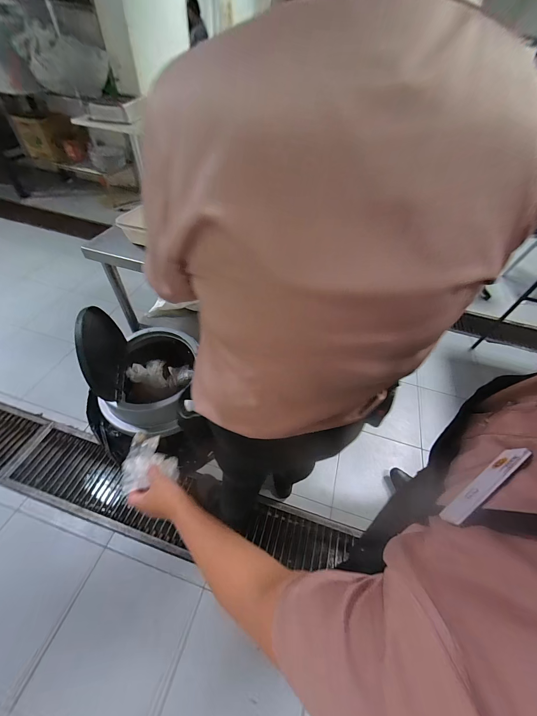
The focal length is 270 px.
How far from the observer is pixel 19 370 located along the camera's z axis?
1.595m

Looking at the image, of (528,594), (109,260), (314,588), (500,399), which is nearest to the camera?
(528,594)

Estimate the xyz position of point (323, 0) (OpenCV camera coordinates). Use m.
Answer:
(0.035, -0.226, 0.173)

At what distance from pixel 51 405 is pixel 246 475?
3.650 feet

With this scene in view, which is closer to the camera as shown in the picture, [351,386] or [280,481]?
[351,386]

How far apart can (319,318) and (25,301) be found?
2362mm

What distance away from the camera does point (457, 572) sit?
0.156 m

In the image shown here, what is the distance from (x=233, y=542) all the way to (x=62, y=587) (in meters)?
1.119

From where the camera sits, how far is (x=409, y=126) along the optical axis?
180 millimetres

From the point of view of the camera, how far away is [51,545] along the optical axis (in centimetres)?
107.0

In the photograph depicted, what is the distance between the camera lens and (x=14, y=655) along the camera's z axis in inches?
35.32

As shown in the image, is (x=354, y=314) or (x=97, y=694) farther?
(x=97, y=694)

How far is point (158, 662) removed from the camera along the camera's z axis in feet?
3.307

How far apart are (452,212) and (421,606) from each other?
25.6cm

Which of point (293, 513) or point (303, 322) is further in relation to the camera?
point (293, 513)

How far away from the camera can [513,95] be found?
0.653 feet

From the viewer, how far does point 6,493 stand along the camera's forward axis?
3.773ft

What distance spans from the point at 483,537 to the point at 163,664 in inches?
56.13

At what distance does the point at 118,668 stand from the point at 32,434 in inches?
41.20

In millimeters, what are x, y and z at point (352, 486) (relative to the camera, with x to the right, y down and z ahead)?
(392, 603, 1277)

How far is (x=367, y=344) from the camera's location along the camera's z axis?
27.4 centimetres

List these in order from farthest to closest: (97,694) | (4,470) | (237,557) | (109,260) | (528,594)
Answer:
(4,470)
(97,694)
(109,260)
(237,557)
(528,594)

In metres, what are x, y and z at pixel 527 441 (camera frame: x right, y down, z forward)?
(0.185, 0.060, 0.195)
